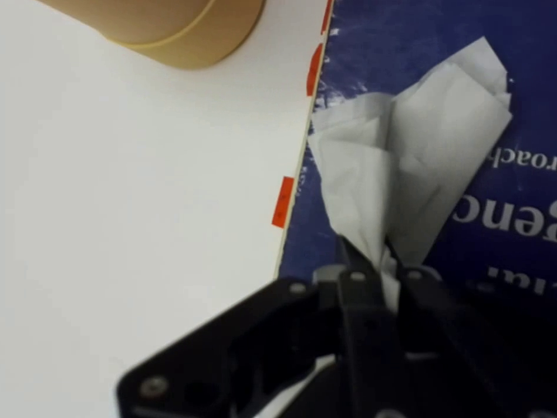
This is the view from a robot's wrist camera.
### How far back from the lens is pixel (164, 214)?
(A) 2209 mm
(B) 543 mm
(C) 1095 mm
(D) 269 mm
(D)

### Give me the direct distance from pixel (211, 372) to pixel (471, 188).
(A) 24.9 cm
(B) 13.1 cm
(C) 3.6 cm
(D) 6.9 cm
(B)

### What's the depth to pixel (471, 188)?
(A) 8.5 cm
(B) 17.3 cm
(B)

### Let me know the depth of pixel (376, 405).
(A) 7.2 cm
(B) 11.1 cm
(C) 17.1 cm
(A)

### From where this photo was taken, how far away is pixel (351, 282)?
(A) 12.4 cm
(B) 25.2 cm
(A)

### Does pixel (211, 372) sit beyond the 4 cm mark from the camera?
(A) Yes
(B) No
(A)

